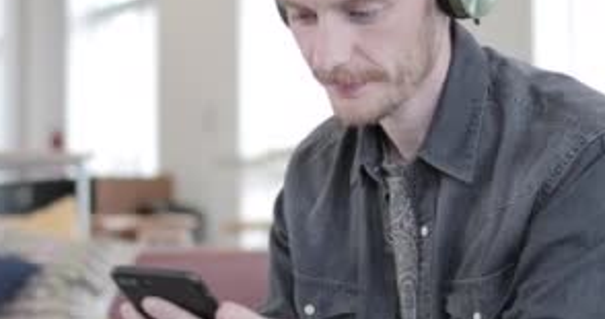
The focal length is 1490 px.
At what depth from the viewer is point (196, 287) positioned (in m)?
1.32

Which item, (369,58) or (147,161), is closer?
(369,58)

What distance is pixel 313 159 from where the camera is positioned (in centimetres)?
185

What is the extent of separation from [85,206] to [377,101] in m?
4.94

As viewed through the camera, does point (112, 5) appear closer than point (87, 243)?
No

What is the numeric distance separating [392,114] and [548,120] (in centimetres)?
18

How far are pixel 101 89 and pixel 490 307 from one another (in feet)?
30.8

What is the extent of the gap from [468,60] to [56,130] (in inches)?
381

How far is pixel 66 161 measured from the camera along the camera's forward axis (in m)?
6.36

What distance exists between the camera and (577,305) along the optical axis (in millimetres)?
1459

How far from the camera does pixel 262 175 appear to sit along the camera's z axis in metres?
8.52

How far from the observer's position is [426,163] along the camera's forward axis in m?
1.66

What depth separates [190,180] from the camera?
912 cm

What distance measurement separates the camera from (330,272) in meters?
1.74

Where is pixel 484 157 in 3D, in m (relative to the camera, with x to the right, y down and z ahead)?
(0.20, 0.00, 1.64)

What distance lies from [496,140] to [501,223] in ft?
0.37

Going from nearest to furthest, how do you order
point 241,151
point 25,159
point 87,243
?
1. point 87,243
2. point 25,159
3. point 241,151

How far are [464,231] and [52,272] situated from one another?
89.2 inches

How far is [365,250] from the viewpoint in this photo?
5.60 feet

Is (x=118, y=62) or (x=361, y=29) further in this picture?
(x=118, y=62)

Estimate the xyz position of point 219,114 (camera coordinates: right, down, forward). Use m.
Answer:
(-0.50, -0.27, 8.86)

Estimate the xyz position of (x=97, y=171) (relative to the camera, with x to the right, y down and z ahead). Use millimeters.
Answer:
(-1449, 88, 10530)

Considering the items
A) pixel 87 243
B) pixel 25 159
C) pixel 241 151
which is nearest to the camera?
pixel 87 243
